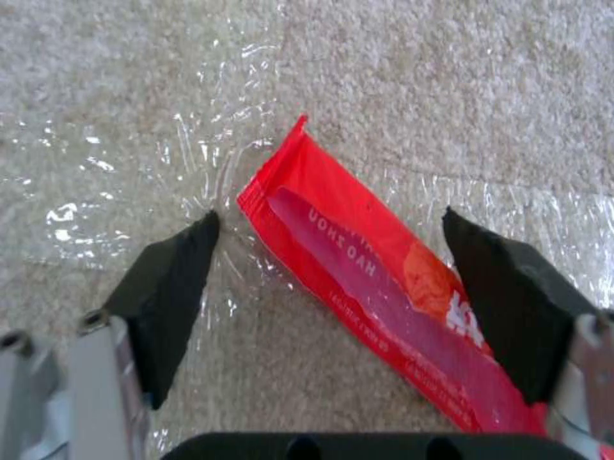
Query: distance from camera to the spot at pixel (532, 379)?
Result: 82 millimetres
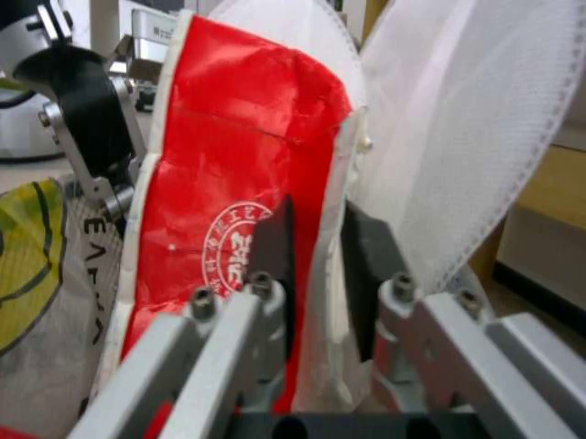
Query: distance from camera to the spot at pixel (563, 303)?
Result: 872 millimetres
